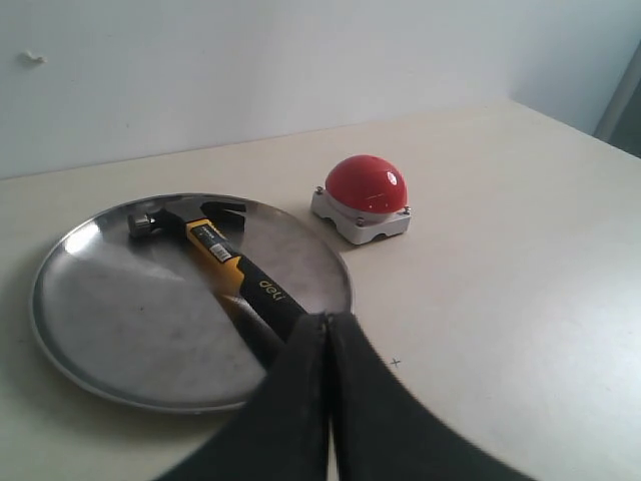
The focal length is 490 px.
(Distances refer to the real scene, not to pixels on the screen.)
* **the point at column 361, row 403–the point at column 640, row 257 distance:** 25.7 inches
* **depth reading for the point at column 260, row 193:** 23.2 inches
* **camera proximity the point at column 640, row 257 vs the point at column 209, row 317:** the point at column 209, row 317
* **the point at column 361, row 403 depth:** 3.1 inches
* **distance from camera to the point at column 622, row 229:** 25.8 inches
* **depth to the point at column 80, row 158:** 22.7 inches
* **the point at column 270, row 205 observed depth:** 21.0 inches
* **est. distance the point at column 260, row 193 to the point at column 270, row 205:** 2.4 inches
